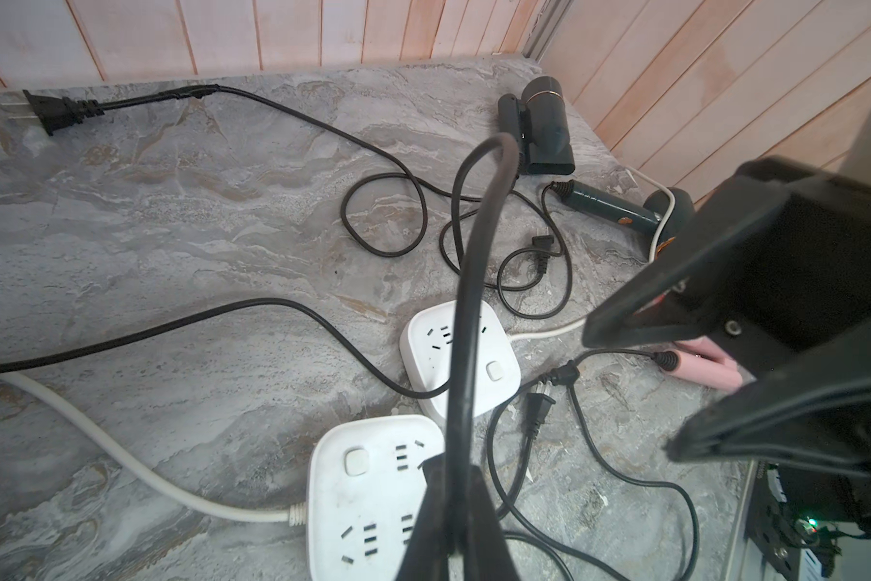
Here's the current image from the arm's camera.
(1) If the image were rotated 180 degrees in its own plane, which side of the rounded white plastic strip @ (292, 515) would the white square power strip @ (427, 333) be on, right or left?
Solution: Left.
(2) Turning the photo upside down by flipping it top to bottom, on which side would the rounded white plastic strip @ (292, 515) appear, left or right?
Solution: Left.
